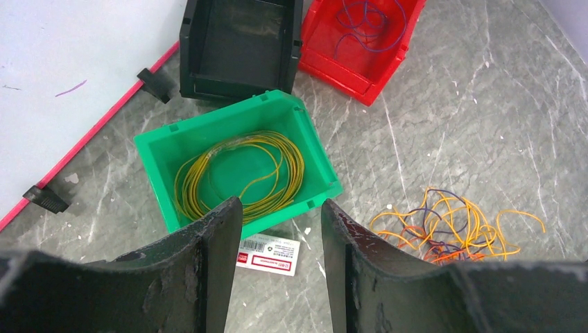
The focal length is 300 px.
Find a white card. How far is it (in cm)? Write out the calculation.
Location: (268, 253)
Opposite edges: (265, 270), (271, 236)
Span in pixels = √((271 − 265)² + (270 − 236)²) = 35 px
Physical span ≈ 3.6 cm
Distance = focal length × physical span ÷ span in pixels = 300 × 3.6 ÷ 35 = 30.9 cm
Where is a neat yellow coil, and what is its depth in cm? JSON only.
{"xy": [262, 139], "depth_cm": 34.9}
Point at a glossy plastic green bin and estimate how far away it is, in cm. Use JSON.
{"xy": [272, 111], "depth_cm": 32.0}
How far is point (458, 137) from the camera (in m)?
0.43
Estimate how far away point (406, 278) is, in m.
0.04
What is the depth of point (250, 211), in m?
0.33
